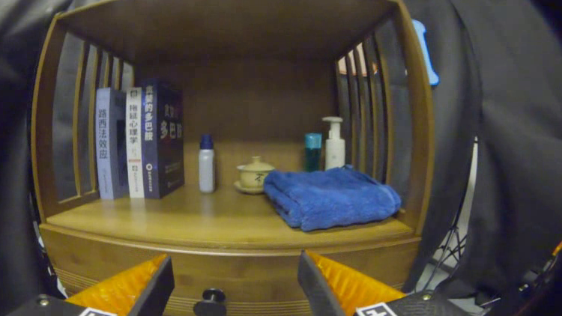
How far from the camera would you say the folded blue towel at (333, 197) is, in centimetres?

30.9 cm

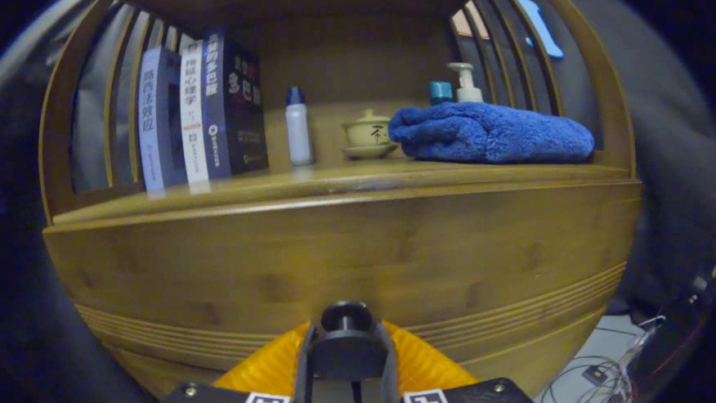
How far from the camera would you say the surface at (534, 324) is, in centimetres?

14.3 cm

